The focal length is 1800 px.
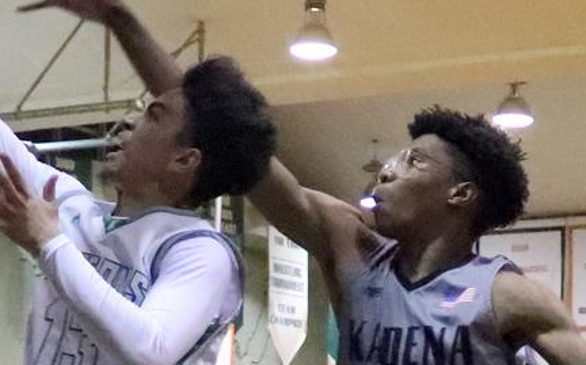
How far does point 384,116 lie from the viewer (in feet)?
63.9

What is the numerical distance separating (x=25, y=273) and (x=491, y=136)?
16898 millimetres

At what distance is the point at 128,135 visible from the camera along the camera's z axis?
3.45m

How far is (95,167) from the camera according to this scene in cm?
1826

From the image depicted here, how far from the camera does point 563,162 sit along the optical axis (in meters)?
20.1

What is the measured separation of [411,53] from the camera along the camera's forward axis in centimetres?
1387

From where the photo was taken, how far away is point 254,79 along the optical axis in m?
14.9

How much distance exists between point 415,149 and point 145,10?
10.8 m

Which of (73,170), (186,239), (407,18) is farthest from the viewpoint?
(73,170)

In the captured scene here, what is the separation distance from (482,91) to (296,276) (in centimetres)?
269

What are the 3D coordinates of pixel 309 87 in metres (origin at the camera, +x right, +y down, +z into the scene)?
(0.14, -0.77, 14.67)

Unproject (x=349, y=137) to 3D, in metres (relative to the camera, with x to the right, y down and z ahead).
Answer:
(0.62, -0.50, 20.00)

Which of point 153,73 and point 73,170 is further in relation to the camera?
point 73,170

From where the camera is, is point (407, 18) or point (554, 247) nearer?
point (407, 18)

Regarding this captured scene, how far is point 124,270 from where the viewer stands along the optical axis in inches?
130

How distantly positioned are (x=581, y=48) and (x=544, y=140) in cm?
641

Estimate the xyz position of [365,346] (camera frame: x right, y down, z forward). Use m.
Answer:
(0.15, 0.33, 3.64)

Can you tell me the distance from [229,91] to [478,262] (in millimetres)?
621

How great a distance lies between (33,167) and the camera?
3376 mm

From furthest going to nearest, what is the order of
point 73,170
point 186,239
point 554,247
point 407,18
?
point 554,247
point 73,170
point 407,18
point 186,239

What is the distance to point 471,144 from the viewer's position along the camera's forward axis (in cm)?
368

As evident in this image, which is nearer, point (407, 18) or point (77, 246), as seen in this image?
point (77, 246)

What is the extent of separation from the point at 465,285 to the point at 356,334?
263 mm
